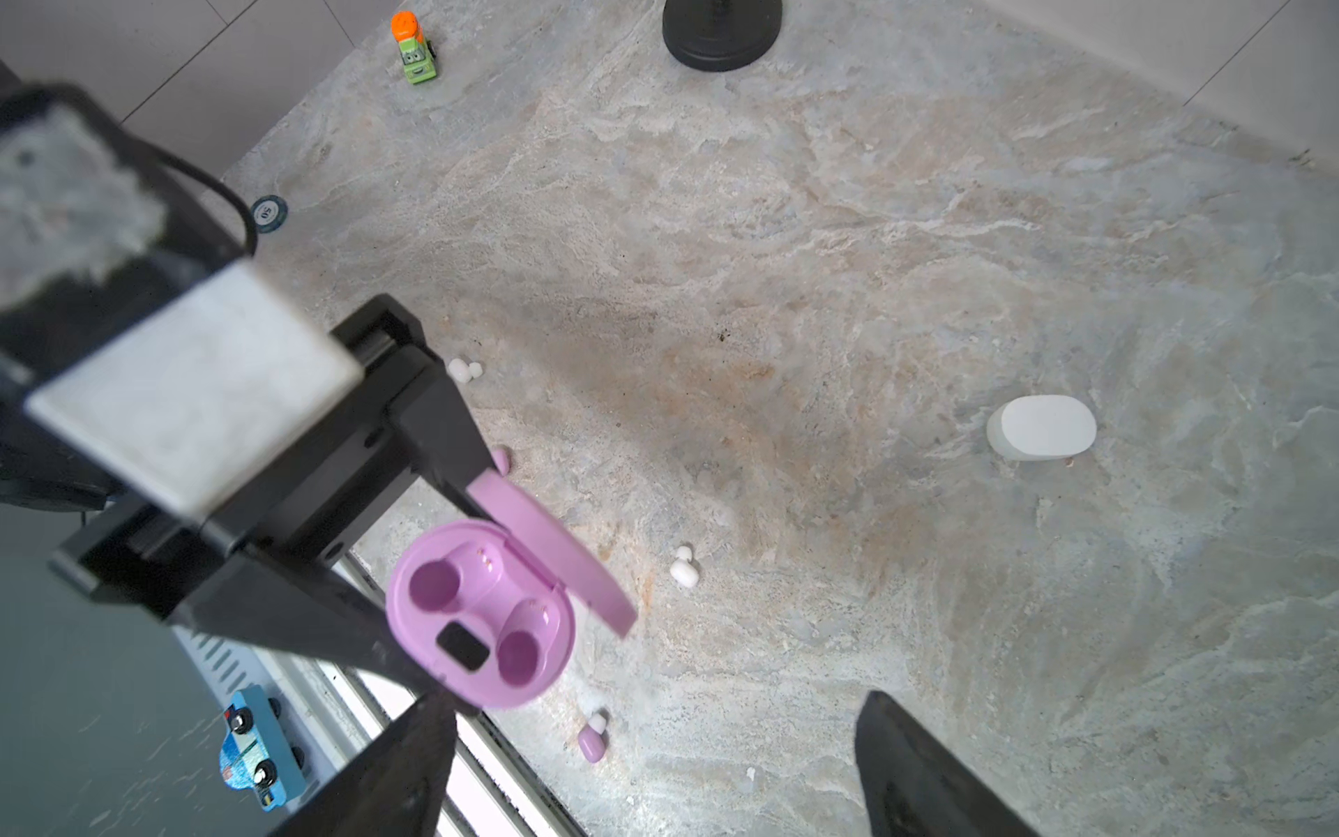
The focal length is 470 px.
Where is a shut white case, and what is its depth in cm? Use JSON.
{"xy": [1043, 427], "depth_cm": 31.8}
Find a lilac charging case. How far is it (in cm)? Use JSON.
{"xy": [481, 615], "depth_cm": 13.4}
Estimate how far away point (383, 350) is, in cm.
14.4
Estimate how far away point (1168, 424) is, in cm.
33.4
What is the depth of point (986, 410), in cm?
35.0
